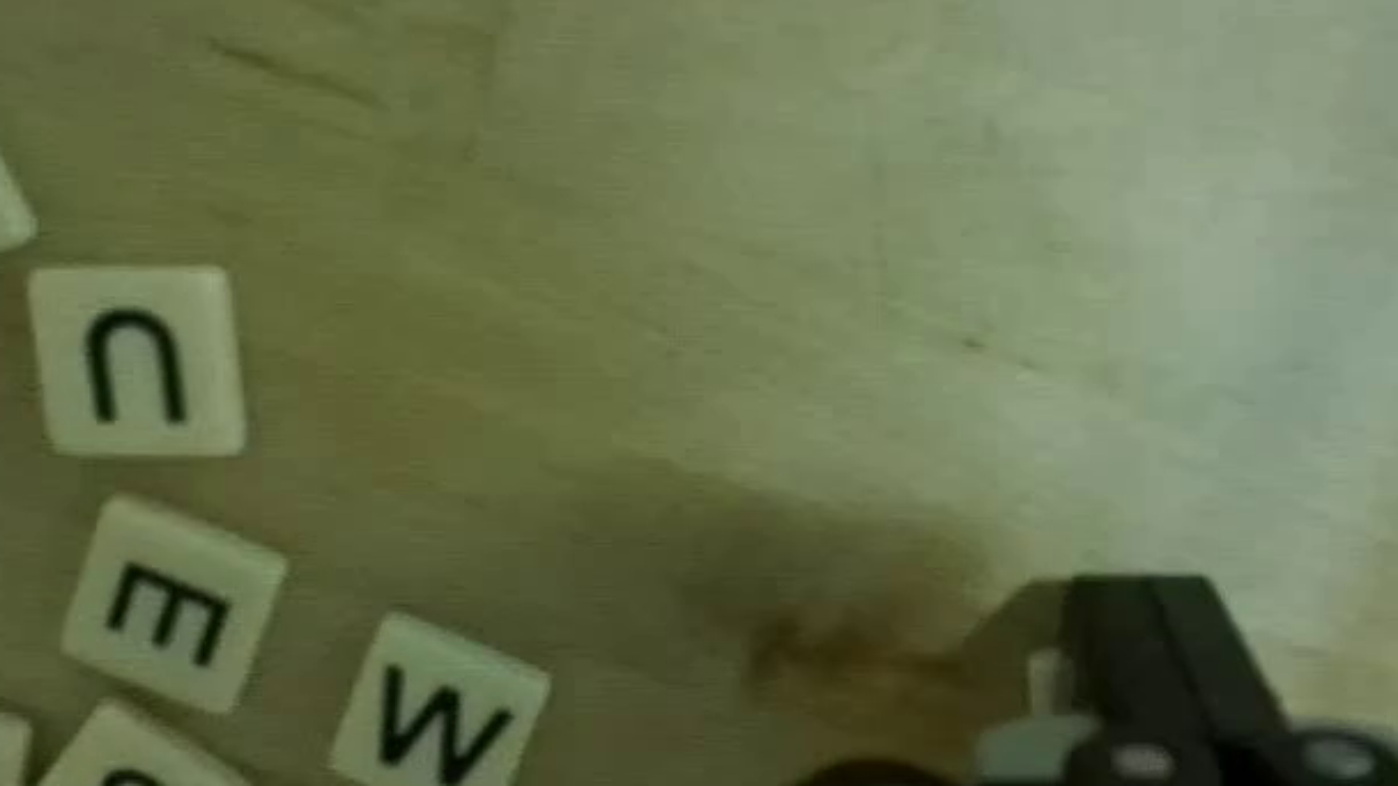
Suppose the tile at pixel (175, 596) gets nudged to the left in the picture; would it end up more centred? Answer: no
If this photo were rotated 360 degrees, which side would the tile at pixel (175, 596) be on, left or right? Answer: left
